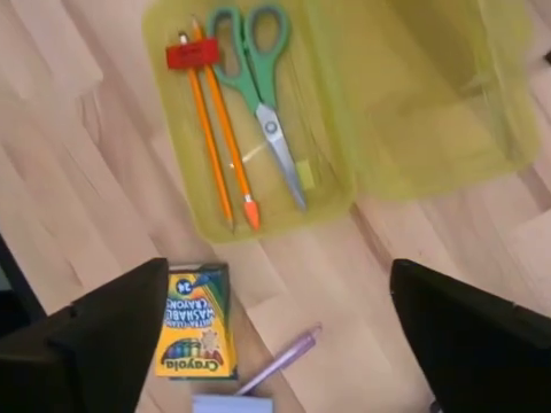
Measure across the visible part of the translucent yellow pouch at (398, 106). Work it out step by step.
Actual size ~ 31.1 cm
Opposite edges: (168, 123), (528, 98)
Size in pixels = sqrt((528 - 168)**2 + (123 - 98)**2) = 361 px
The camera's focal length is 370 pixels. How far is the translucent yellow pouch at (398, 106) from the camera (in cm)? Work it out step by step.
Depth = focal length * actual size / size in pixels = 370 * 31.1 / 361 = 31.9 cm
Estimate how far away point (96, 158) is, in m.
0.379
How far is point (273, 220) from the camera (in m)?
0.347
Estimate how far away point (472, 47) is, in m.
0.302
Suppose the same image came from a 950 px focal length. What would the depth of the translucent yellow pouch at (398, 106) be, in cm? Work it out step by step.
Depth = focal length * actual size / size in pixels = 950 * 31.1 / 361 = 81.8 cm
